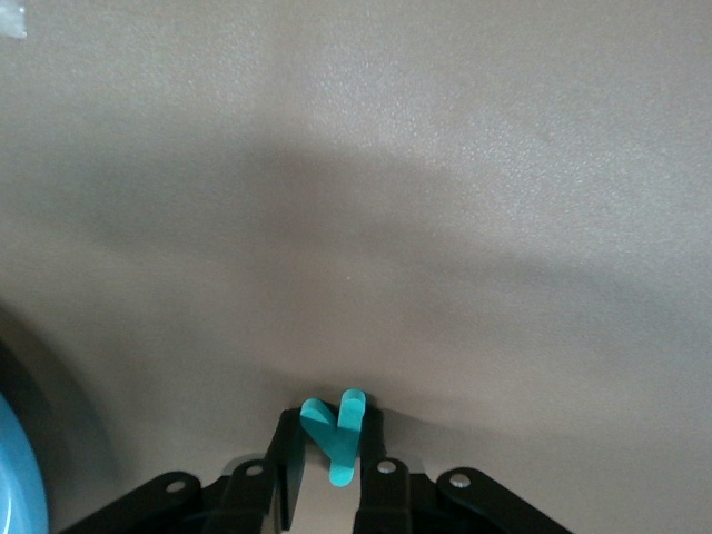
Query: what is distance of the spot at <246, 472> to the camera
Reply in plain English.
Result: That's 11.7 cm.
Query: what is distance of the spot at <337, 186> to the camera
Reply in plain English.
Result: That's 13.8 cm.
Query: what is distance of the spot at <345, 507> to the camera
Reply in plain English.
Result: That's 16.4 cm.
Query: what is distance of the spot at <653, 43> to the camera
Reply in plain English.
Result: That's 12.4 cm.
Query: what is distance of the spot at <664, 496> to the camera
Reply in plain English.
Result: That's 15.5 cm.
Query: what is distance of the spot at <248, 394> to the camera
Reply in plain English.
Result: That's 15.7 cm.
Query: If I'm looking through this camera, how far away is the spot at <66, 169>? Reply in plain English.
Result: Around 14.2 cm.
